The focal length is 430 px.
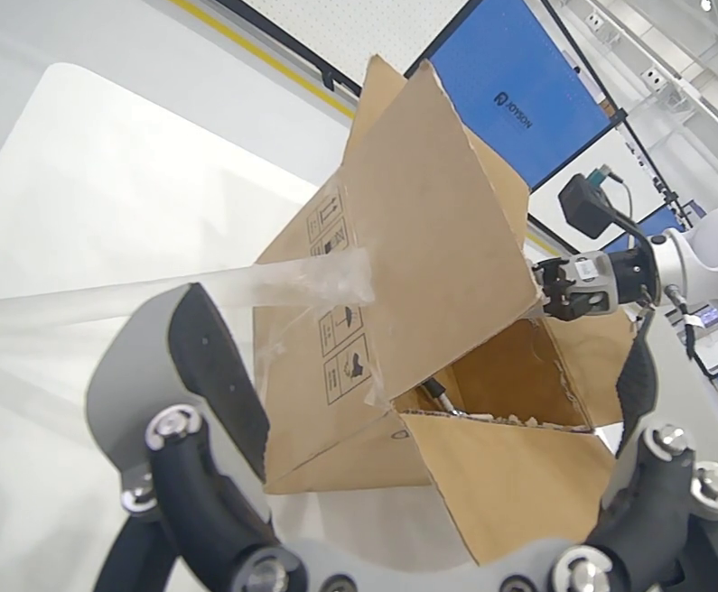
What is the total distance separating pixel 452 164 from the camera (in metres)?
0.26

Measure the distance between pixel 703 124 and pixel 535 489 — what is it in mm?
6703

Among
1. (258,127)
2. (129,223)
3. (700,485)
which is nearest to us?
(700,485)

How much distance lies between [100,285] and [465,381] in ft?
1.41

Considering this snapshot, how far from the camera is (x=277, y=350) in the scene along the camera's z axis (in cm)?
38.6

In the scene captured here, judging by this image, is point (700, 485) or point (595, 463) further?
point (595, 463)

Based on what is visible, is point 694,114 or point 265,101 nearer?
point 265,101

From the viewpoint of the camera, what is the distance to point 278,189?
1.953 feet

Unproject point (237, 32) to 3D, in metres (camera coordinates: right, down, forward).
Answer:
(-0.578, -1.254, 2.116)

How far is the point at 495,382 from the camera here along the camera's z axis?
544 millimetres

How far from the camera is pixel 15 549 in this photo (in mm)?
251

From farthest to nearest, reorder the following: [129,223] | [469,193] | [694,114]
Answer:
[694,114] > [129,223] > [469,193]

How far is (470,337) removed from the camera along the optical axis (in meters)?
0.22

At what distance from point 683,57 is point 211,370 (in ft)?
24.04

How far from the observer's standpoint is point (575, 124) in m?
2.78

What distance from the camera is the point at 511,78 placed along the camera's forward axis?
97.03 inches

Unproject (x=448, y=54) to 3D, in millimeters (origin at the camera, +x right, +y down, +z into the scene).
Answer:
(489, -1350, 2331)

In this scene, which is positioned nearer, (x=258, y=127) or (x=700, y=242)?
(x=700, y=242)

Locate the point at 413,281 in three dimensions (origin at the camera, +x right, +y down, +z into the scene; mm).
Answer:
(34, -9, 265)

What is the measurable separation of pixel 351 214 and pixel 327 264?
0.194 ft

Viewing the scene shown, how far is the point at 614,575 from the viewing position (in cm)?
5.6

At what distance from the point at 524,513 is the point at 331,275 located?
195 millimetres

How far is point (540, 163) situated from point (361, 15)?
1644mm
